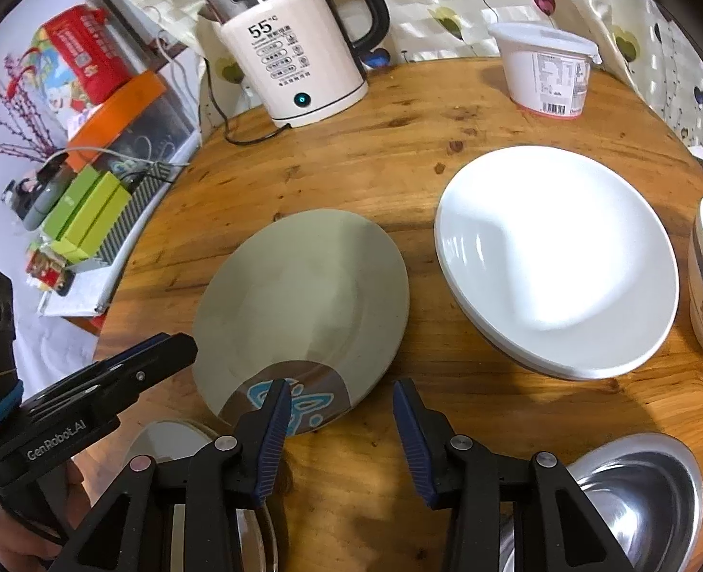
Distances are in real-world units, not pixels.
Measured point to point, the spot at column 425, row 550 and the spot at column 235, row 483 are 104 millimetres apart.
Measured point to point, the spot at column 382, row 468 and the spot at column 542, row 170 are 165 millimetres apart.
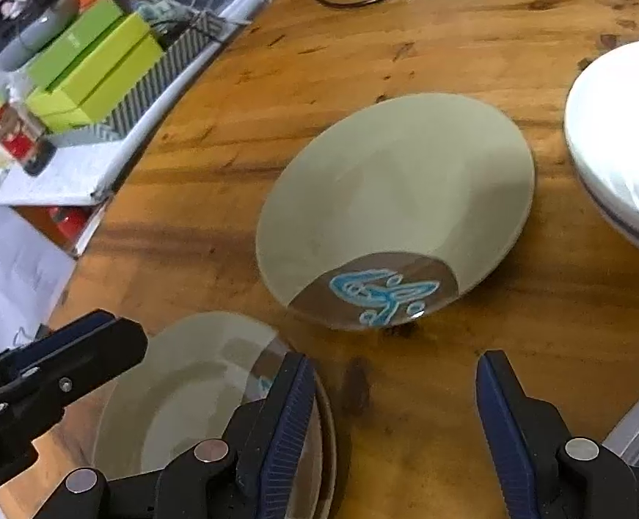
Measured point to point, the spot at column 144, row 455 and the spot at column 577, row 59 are 358 millimetres apart.
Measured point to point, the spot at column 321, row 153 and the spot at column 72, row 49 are 448 millimetres apart.
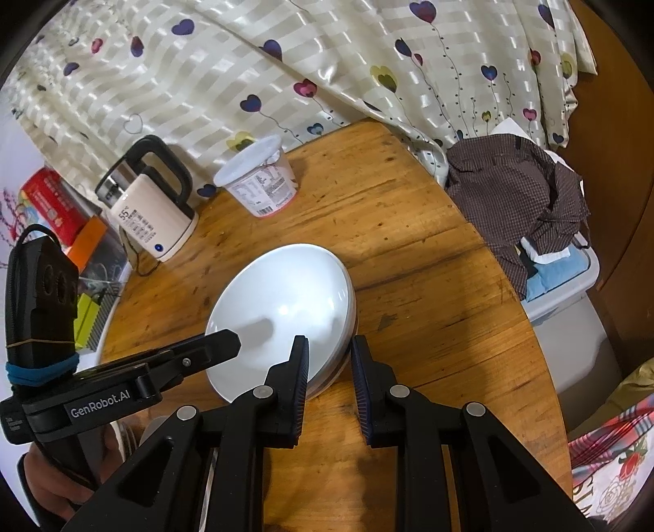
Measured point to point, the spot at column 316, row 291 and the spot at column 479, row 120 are 699 millimetres apart.
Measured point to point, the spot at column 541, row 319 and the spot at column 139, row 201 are 927 millimetres apart.
